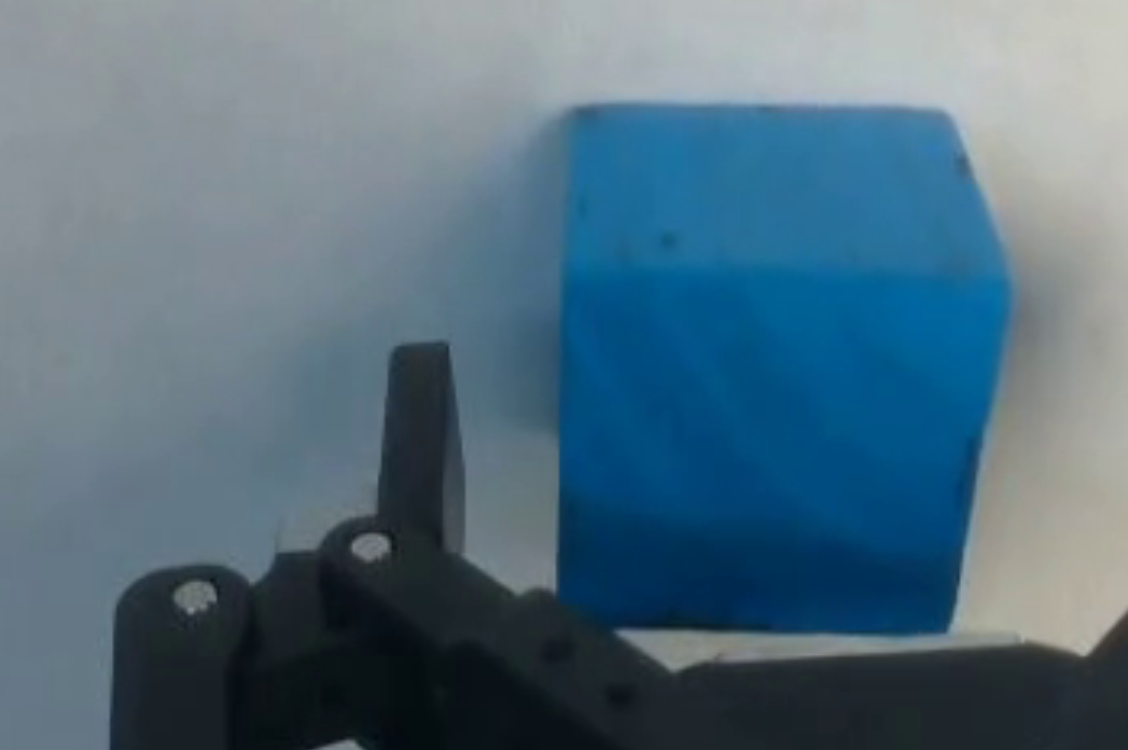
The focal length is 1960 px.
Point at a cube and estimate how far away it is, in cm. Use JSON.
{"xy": [783, 363], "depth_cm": 21.9}
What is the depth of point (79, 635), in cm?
30.6
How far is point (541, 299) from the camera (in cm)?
27.0
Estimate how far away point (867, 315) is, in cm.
21.5
